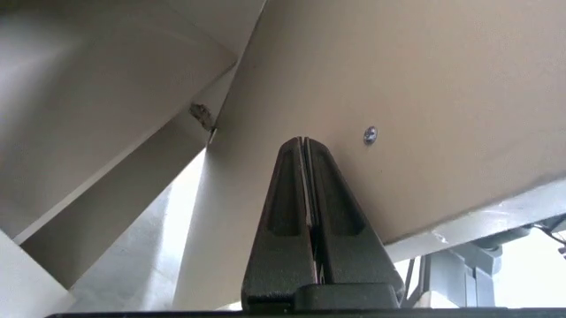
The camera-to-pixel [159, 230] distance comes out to 0.72 m.
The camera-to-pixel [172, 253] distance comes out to 0.71 m.
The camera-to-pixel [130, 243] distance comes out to 0.68 m.
